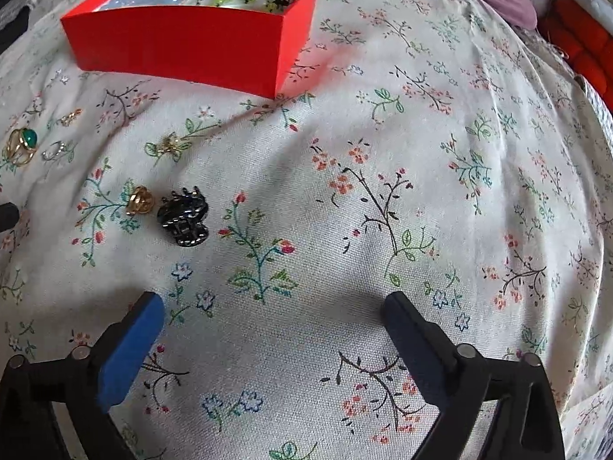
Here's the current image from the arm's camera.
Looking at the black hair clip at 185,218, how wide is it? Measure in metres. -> 0.023 metres
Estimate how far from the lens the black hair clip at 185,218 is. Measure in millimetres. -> About 119 millimetres.
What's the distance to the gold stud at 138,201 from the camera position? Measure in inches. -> Around 5.1 inches.
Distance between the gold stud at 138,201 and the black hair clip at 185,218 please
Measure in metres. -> 0.034 metres
